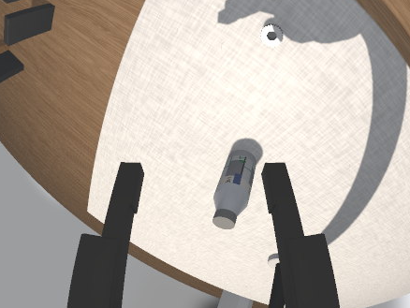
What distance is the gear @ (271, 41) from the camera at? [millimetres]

206 millimetres

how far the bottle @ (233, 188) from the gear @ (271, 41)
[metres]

0.189 metres

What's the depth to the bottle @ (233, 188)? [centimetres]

28.3 centimetres

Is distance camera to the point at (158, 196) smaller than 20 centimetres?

No

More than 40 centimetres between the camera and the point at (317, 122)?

No

